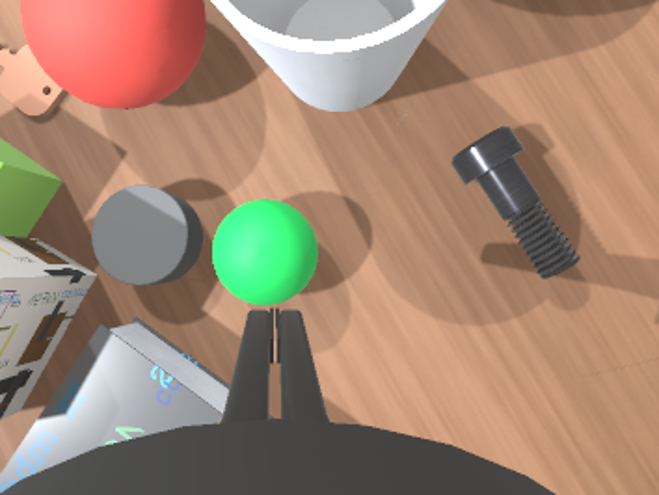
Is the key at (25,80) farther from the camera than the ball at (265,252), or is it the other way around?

key

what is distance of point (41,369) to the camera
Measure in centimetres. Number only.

24.2

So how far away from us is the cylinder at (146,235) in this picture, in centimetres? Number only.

22.2

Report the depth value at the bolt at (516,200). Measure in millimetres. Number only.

219

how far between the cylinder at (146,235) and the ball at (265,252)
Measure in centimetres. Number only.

5.2

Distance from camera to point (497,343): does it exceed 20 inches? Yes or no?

No

